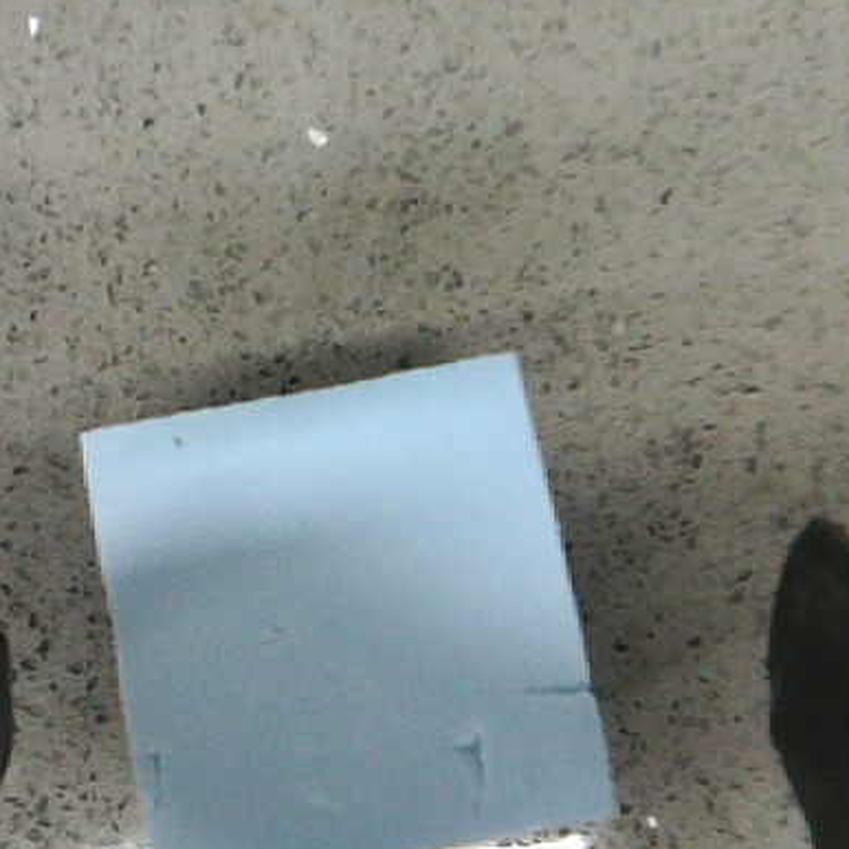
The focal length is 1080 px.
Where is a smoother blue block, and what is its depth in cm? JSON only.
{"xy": [357, 671], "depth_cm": 13.7}
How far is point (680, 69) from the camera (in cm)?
21.9
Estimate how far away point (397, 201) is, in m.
0.210
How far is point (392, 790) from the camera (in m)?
0.135
